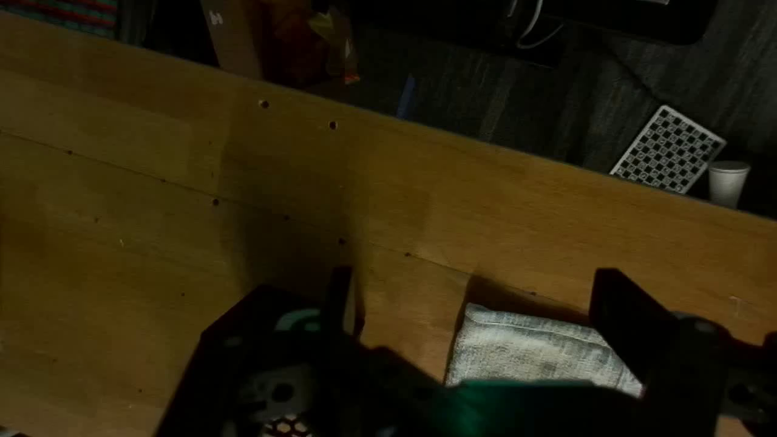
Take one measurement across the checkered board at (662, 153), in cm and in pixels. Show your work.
Physical size: about 20.3 cm
Edge pixels: (637, 134), (698, 180)
Size in the image = sqrt((698 - 637)^2 + (180 - 134)^2) = 76 px
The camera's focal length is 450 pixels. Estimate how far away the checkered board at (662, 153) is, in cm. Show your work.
Distance from the camera = focal length * physical size / size in the image = 450 * 20.3 / 76 = 120.2 cm
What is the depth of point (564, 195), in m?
0.458
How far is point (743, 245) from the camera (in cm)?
44.1
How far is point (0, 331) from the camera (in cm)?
63.9
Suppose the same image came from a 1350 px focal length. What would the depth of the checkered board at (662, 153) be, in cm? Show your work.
Distance from the camera = focal length * physical size / size in the image = 1350 * 20.3 / 76 = 360.6 cm
